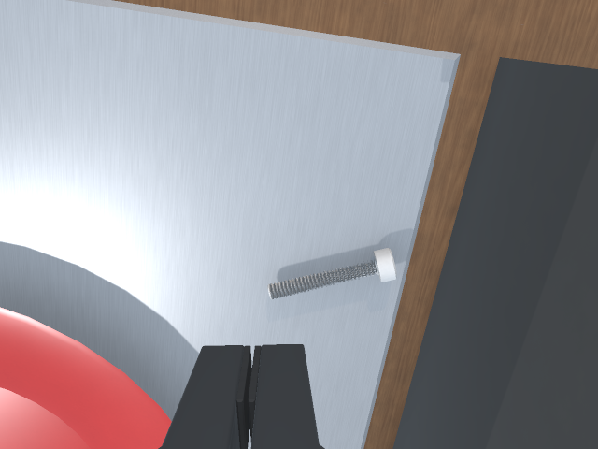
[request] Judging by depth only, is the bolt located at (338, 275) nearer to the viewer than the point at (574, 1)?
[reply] Yes.
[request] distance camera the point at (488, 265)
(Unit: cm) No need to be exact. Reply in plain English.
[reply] The range from the camera to the point at (488, 265) is 89 cm.
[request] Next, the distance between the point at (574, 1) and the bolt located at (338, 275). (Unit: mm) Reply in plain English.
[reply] Measured in 3D, the distance from the point at (574, 1) to the bolt located at (338, 275) is 997 mm.
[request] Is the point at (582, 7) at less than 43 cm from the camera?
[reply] No.
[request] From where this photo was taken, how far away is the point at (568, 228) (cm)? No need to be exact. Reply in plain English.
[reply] The range from the camera to the point at (568, 228) is 67 cm.
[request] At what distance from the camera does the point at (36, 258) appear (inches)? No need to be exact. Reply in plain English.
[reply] The estimated depth of the point at (36, 258) from the camera is 7 in.
